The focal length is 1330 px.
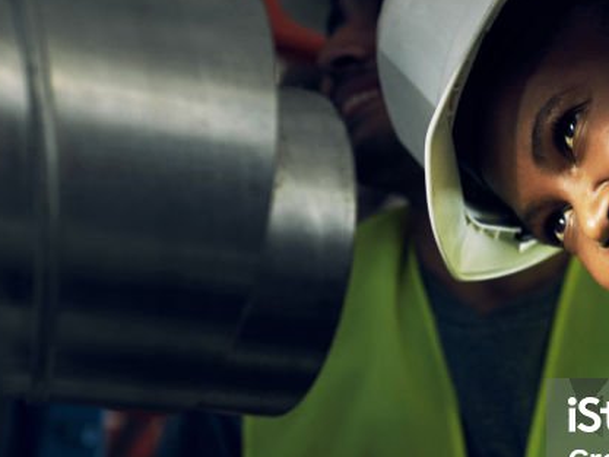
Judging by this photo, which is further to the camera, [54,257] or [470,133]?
[470,133]

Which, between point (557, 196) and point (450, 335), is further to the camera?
point (450, 335)

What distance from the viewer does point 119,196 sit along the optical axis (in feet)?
1.64

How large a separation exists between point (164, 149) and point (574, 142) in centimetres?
36

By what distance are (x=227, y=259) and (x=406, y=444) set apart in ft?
1.85

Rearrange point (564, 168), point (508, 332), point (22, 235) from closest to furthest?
1. point (22, 235)
2. point (564, 168)
3. point (508, 332)

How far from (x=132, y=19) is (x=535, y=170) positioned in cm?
36

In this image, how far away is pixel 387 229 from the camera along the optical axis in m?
1.19

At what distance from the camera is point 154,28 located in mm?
524

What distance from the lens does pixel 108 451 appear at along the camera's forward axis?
7.37 feet

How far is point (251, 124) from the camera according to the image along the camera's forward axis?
20.6 inches

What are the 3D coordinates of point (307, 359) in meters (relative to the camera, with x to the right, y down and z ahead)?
(0.00, 0.06, 0.60)

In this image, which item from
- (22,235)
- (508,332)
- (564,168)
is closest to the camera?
(22,235)

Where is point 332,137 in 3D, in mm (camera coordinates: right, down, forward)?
(13, -40, 593)

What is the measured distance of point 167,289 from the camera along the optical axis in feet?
1.70

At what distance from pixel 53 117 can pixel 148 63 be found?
4cm

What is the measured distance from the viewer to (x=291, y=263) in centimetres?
56

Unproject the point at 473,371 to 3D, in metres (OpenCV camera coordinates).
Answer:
(0.14, 0.12, 1.07)

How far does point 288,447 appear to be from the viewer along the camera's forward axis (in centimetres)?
112

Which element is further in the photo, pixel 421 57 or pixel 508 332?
pixel 508 332

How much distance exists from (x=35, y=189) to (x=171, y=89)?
0.21 feet

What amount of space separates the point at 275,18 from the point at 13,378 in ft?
4.18

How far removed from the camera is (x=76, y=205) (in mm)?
497
